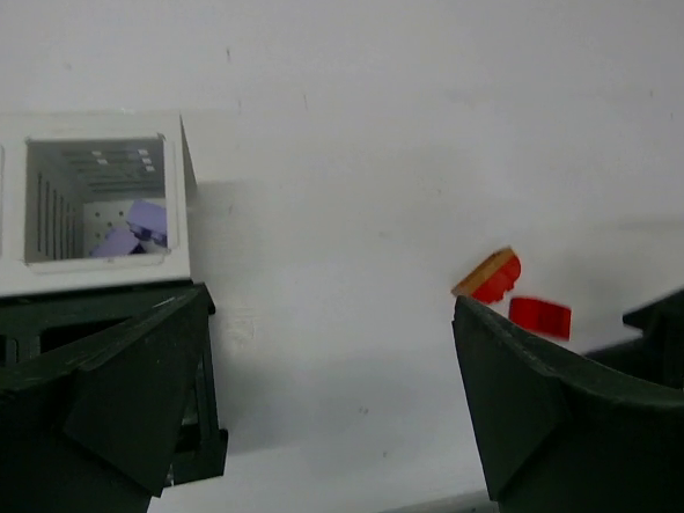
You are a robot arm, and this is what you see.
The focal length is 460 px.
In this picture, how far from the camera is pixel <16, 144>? I'd estimate 25.7 cm.
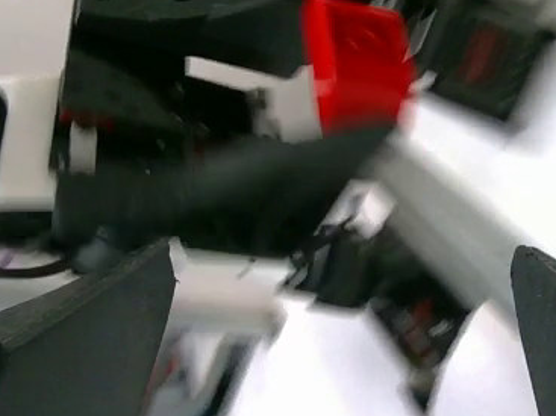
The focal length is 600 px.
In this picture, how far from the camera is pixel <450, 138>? I'd estimate 64.7 cm.
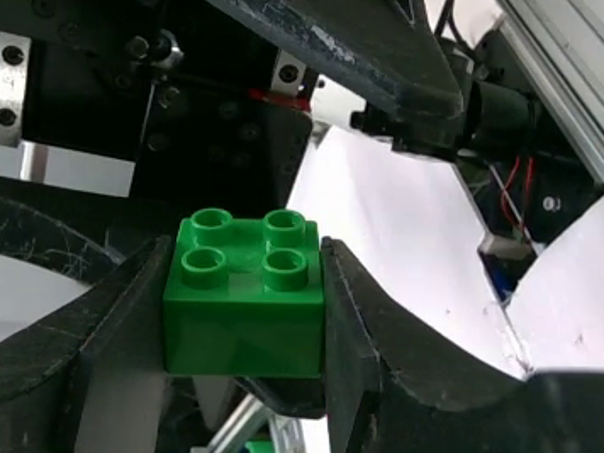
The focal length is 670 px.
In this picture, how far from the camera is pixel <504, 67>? I'd estimate 57.6 cm.
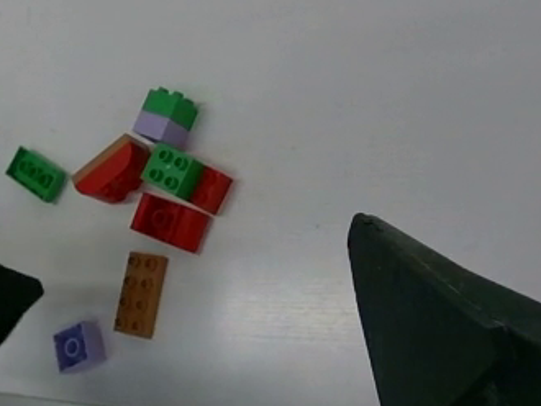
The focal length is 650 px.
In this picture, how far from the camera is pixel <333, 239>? I'd estimate 45.5 cm.
